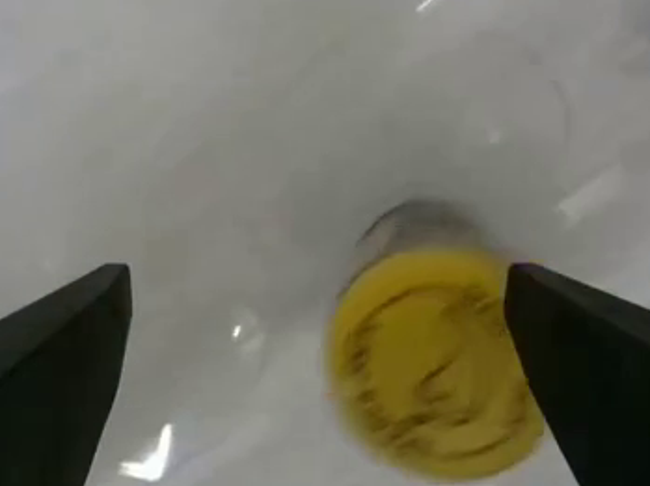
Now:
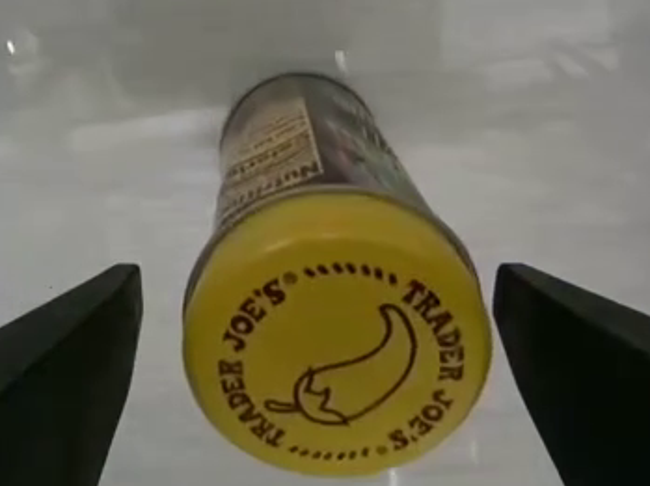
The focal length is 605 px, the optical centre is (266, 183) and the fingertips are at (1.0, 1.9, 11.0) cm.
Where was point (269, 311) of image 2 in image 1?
[374, 340]
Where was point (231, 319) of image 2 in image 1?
[353, 356]
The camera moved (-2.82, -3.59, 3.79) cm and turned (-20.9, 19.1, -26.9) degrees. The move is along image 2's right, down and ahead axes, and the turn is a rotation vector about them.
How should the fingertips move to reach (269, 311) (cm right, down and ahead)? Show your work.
Same point in image 1: (374, 340)
Lens distortion: small
Corrected for the turn = (374, 340) rotated by (20.9, -19.1, 26.9) degrees = (145, 106)
Shift in y = 106 - 311 = -205 px
Pixels from centre = 106 - 183 = -77 px
Depth = (focal length * move down - pixels from centre * move ahead) / shift = (605 * (-3.59) - (-77) * 3.79) / (-205) = (-2171.95 - (-291.83)) / (-205) = -1880.12 / (-205) = 9.2 cm
Right of the camera = (x - centre x) * depth / focal length = (269 - 266) * 9.2 / 605 = 0.0 cm
Down from the camera = (y - centre y) * depth / focal length = (311 - 183) * 9.2 / 605 = 1.9 cm
Offset = (right, down, depth) - fingertips = (0.0, 1.9, 9.2) - (1.0, 1.9, 11.0) = (-1.0, 0.0, -1.8) cm
Between the fingers? yes
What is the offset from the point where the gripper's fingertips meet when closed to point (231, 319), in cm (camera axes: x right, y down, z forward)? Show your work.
Same point in image 1: (353, 356)
Lens distortion: small
Corrected for the turn = (353, 356) rotated by (20.9, -19.1, 26.9) degrees = (119, 111)
Shift in y = 111 - 319 = -208 px
Pixels from centre = 111 - 183 = -72 px
Depth = (focal length * move down - pixels from centre * move ahead) / shift = (605 * (-3.59) - (-72) * 3.79) / (-208) = (-2171.95 - (-272.88)) / (-208) = -1899.07 / (-208) = 9.1 cm
Right of the camera = (x - centre x) * depth / focal length = (231 - 266) * 9.1 / 605 = -0.5 cm
Down from the camera = (y - centre y) * depth / focal length = (319 - 183) * 9.1 / 605 = 2.0 cm
Offset = (right, down, depth) - fingertips = (-0.5, 2.0, 9.1) - (1.0, 1.9, 11.0) = (-1.5, 0.1, -1.9) cm
Between the fingers? yes
